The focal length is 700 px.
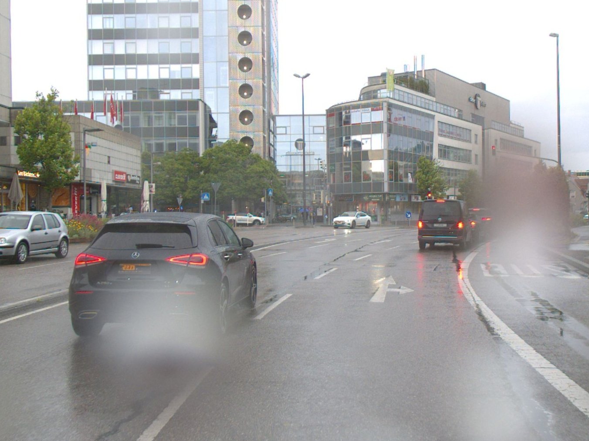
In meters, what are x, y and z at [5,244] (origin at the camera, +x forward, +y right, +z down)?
(19.89, -8.01, 0.62)

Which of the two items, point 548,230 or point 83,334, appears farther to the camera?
point 548,230

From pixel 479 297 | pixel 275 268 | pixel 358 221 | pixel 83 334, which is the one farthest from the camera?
pixel 358 221

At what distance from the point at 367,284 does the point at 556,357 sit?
676 cm

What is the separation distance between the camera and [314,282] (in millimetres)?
13948

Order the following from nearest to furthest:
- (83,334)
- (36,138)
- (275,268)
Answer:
(83,334) < (275,268) < (36,138)

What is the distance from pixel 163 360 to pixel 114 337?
57 cm

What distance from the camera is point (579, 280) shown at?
47.0ft

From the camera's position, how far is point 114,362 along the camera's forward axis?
24.1 feet

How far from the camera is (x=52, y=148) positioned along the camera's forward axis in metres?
44.5

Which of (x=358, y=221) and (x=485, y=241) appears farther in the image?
(x=358, y=221)

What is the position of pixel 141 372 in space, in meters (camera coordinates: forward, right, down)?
(7.31, -1.57, 1.48)

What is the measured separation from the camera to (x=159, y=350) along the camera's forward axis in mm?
7335

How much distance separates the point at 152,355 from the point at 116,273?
0.91 m

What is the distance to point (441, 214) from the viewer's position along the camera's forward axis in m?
27.5

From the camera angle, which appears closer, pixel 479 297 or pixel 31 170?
pixel 479 297

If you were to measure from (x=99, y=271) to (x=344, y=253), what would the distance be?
15615mm

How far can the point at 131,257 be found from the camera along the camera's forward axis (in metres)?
7.55

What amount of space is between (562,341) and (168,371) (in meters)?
4.35

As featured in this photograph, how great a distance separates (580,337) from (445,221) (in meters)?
19.5

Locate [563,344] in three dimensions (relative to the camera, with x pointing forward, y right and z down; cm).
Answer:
(770, 299, 132)

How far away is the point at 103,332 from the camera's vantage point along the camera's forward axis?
7.52 m

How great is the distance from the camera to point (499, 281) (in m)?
14.5
